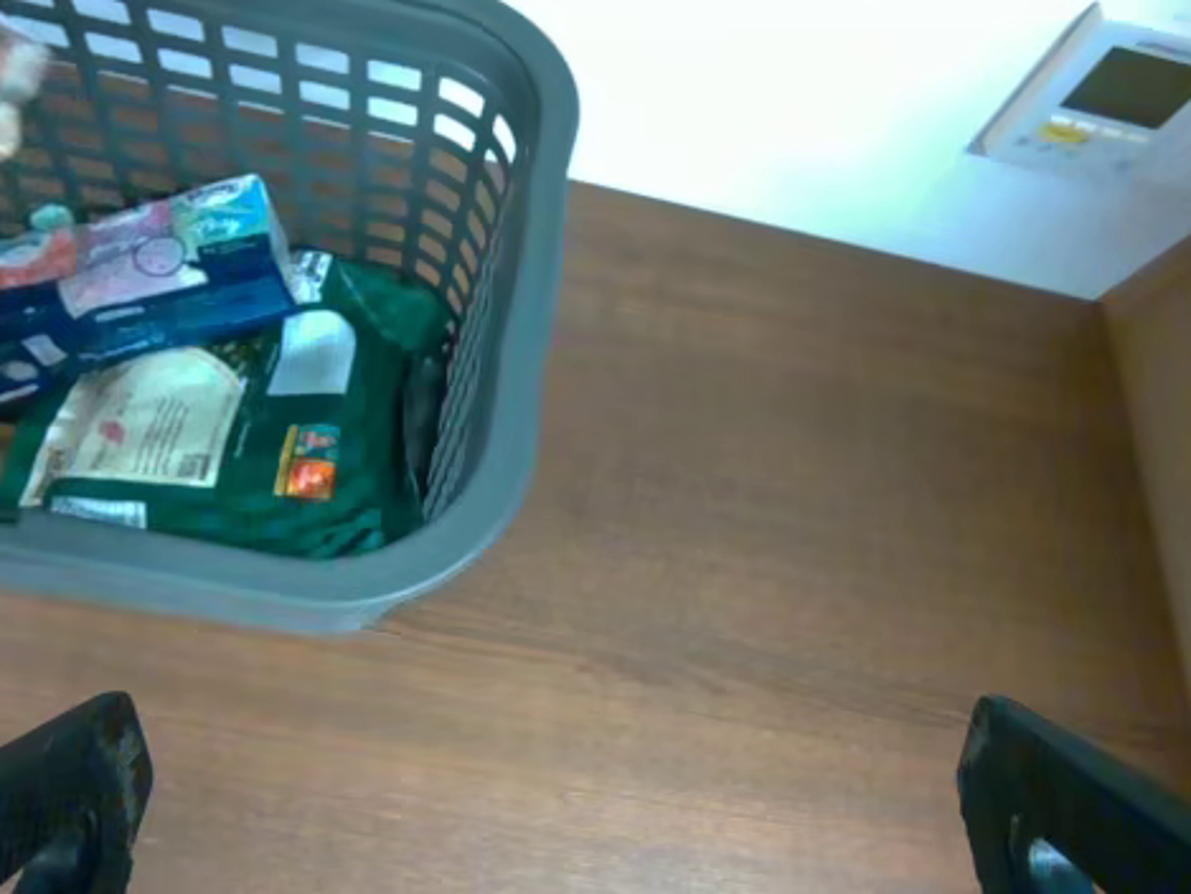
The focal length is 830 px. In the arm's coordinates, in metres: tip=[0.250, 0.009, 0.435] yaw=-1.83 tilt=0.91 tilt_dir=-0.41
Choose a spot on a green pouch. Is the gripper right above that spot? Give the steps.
Green pouch: at (227, 445)
Spot straight below the gripper: (409, 824)
Gap right in the picture ≈ -0.116 m
Gap up in the picture ≈ 0.177 m
Picture right, in the arm's axes = (cos(yaw), sin(yaw)) = (cos(-1.83), sin(-1.83)) = (-0.256, -0.967)
Picture up, in the arm's axes = (-sin(yaw), cos(yaw)) = (0.967, -0.256)
Move = gap right × picture right + gap up × picture up = -0.116 × (-0.256, -0.967) + 0.177 × (0.967, -0.256) = (0.201, 0.067) m
New position = tip + move = (0.250, 0.009) + (0.201, 0.067) = (0.451, 0.076) m
Distance to move = √(0.201² + 0.067²) = 0.212 m
Lined up (within 0.02 m)? 0.212 ≥ 0.02, so no
